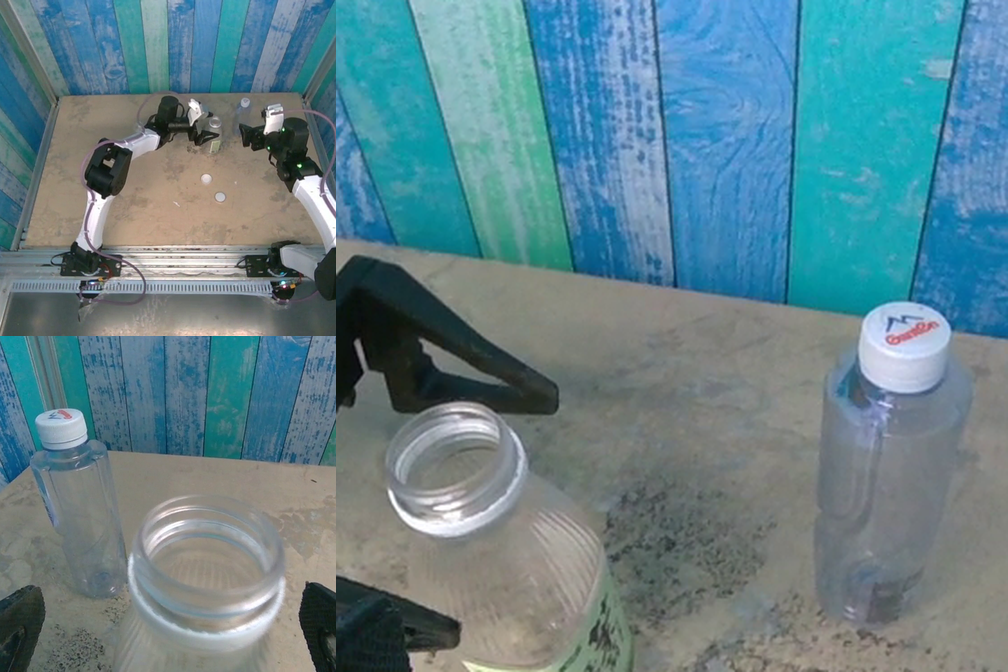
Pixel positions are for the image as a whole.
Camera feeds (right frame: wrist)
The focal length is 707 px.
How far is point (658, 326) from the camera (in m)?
0.544
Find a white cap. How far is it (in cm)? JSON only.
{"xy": [906, 347], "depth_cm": 24.5}
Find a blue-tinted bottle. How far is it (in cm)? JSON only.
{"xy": [890, 479], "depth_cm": 27.1}
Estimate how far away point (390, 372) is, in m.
0.272
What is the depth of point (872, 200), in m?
0.488
